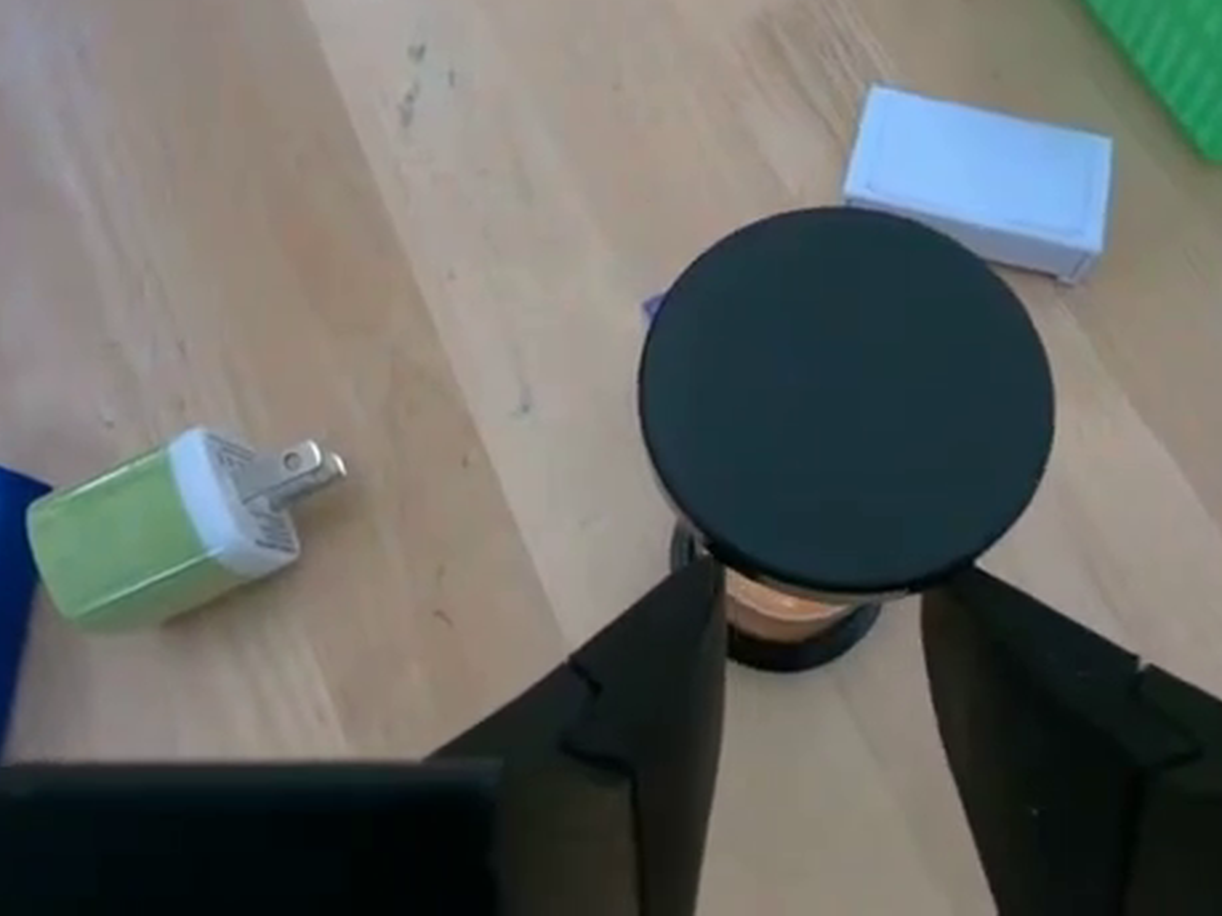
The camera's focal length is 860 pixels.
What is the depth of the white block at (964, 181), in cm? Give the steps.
Physical span ~ 6.1 cm
Endpoints: (853, 157), (1105, 213)
Span in pixels = sqrt((1105 - 853)**2 + (213 - 157)**2) = 258 px
Depth = focal length * physical span / span in pixels = 860 * 6.1 / 258 = 20.3 cm
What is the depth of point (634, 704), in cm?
6.6
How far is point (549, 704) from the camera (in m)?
0.066
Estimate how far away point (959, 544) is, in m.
0.085
